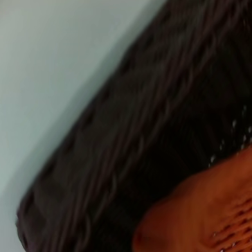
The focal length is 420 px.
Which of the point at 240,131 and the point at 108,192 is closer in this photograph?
the point at 108,192

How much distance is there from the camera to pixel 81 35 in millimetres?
270

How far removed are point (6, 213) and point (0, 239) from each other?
1.7 centimetres

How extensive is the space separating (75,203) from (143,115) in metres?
0.05

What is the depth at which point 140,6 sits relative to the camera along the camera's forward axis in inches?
11.66

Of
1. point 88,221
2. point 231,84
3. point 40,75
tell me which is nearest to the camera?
point 88,221

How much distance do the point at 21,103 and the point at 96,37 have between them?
0.07m

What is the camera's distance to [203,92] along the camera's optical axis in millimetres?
340

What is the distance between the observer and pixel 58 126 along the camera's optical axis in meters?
0.27

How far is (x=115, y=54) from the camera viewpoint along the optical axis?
0.952 ft

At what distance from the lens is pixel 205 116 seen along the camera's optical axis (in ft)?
1.14

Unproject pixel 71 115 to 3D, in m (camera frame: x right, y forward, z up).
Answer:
(-0.036, 0.276, 0.007)

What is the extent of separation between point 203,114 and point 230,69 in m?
0.04

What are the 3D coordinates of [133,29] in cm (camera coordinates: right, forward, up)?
(0.5, 29.7, 6.8)

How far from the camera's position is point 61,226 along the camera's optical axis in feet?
0.58

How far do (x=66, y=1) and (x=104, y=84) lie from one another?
0.194ft

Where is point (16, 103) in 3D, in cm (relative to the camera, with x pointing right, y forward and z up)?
(-6.5, 24.9, 1.3)

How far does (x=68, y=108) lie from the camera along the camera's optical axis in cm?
27.4

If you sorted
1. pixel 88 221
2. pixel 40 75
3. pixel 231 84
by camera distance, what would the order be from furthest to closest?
pixel 231 84 → pixel 40 75 → pixel 88 221

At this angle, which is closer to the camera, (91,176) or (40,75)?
(91,176)

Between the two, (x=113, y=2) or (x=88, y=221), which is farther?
(x=113, y=2)

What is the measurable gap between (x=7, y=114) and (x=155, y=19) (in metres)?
0.12

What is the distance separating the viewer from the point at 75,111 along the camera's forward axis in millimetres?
278
